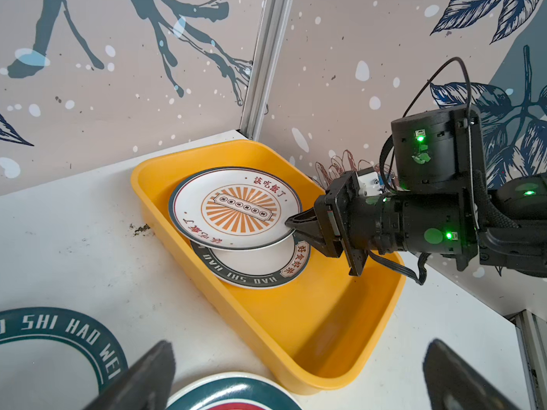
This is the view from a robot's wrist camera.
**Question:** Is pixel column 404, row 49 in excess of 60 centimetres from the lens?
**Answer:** no

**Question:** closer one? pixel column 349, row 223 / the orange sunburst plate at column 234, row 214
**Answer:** pixel column 349, row 223

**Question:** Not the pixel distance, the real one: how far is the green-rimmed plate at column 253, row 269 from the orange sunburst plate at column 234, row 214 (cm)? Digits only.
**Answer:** 8

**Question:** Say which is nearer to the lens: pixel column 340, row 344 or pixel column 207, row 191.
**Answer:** pixel column 340, row 344

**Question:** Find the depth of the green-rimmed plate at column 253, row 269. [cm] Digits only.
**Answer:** 36

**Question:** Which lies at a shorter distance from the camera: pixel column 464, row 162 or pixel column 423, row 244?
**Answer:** pixel column 464, row 162

